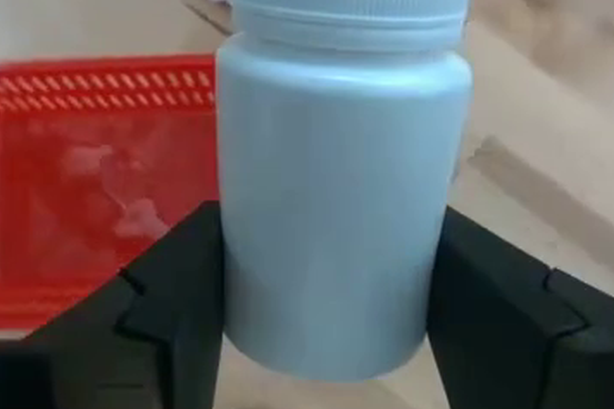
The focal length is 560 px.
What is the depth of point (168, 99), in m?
0.280
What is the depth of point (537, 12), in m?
0.294
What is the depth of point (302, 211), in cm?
7.9
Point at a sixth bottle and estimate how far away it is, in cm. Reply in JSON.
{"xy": [344, 138], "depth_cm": 7.5}
